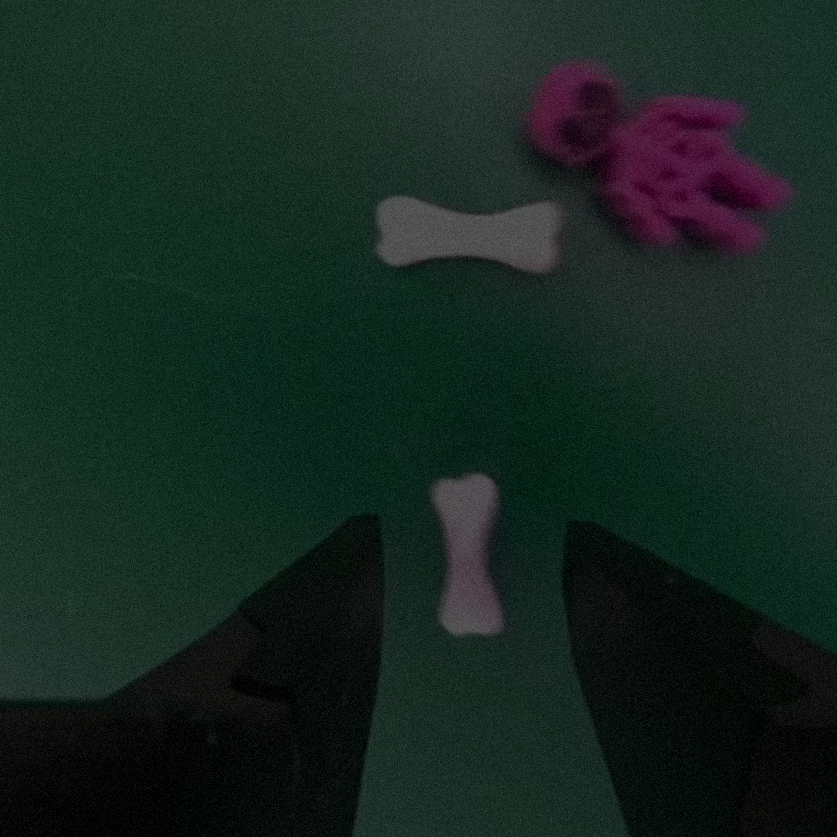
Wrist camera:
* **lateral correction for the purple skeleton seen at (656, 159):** Right
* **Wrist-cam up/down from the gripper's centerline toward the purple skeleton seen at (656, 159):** Up
